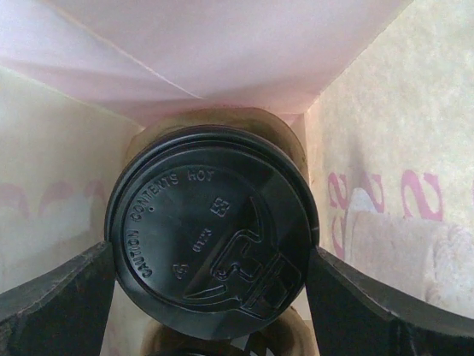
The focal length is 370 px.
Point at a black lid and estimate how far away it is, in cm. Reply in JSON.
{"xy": [212, 226], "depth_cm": 14.3}
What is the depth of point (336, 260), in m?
0.125
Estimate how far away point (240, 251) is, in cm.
14.4
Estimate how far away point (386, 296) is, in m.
0.092
